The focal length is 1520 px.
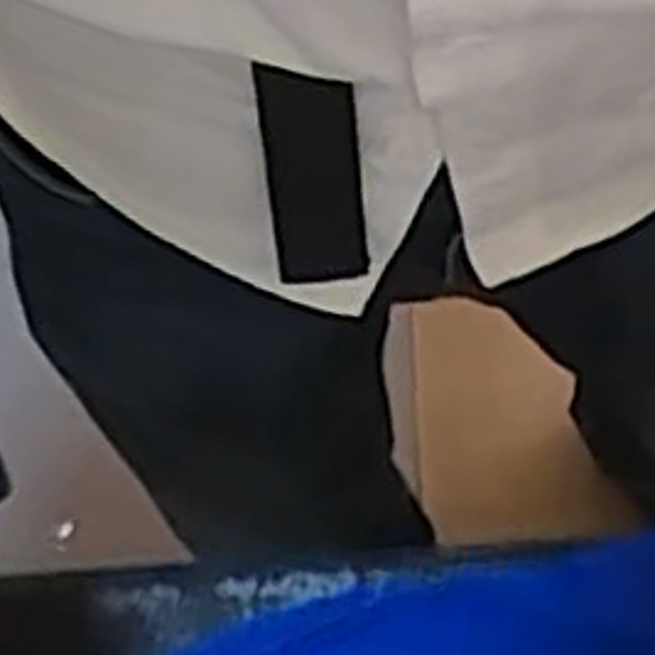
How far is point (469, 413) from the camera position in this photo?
1.41m

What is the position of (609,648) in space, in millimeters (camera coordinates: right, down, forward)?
(111, 127, 601)

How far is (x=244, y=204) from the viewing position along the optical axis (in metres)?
0.51

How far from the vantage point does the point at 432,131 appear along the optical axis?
495 millimetres

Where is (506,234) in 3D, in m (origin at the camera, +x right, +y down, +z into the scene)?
(0.066, -0.034, 0.557)

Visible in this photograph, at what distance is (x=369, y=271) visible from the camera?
0.54m

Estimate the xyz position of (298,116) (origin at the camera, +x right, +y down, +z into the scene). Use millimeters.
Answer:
(-9, -67, 486)

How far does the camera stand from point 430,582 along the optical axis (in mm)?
619

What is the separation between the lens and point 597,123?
516 millimetres

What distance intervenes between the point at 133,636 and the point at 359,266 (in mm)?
197

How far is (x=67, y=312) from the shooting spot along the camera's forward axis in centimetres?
67.5

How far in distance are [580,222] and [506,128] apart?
7.3 cm

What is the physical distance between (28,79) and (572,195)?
194 millimetres

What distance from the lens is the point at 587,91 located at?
492mm

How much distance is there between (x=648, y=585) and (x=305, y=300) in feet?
0.61

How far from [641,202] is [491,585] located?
0.17 m

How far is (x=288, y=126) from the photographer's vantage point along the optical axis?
19.30 inches
